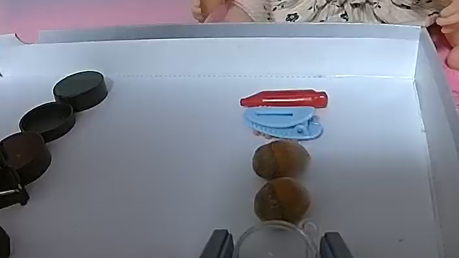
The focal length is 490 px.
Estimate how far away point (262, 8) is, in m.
0.334
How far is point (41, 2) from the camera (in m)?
0.357
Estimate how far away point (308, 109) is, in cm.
24.0
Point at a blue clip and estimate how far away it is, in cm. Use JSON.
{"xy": [297, 121], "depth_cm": 23.4}
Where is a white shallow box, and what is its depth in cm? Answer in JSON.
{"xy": [152, 168], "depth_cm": 22.1}
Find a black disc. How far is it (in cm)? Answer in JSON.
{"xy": [84, 90], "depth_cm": 26.4}
